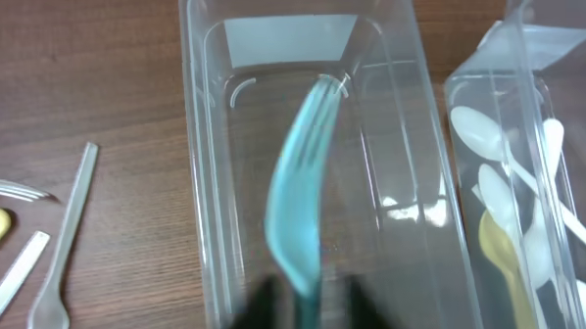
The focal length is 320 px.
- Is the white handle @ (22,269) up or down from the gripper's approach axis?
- down
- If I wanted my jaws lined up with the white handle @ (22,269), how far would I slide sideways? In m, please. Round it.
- left by 0.20 m
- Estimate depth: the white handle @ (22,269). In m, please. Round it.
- 0.22 m
